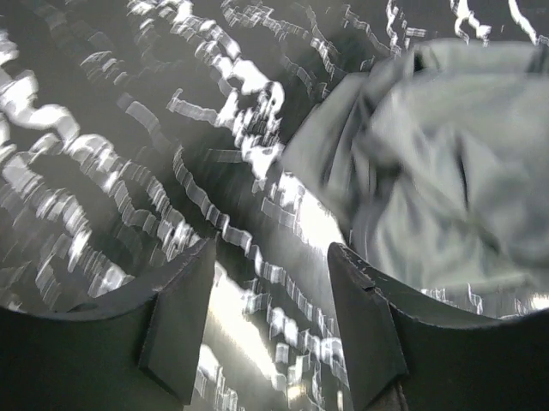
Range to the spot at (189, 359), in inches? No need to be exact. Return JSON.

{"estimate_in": 4}

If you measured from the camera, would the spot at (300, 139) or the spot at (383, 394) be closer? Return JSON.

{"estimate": "spot at (383, 394)"}

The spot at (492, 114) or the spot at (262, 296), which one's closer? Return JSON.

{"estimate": "spot at (492, 114)"}

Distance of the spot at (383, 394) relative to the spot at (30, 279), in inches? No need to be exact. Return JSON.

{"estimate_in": 12}

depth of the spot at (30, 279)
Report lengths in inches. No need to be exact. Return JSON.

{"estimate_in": 11}

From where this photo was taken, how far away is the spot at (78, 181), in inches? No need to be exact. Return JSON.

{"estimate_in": 11}

